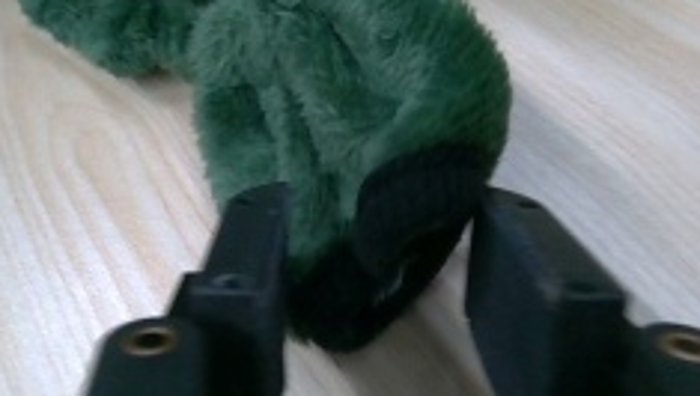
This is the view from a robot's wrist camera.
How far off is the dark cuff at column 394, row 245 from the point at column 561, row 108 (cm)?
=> 7.0
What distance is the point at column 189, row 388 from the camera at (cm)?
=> 5.9
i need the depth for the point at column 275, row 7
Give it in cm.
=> 10.2
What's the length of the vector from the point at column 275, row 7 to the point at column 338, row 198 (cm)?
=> 3.3
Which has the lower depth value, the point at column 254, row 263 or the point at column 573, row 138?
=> point at column 254, row 263
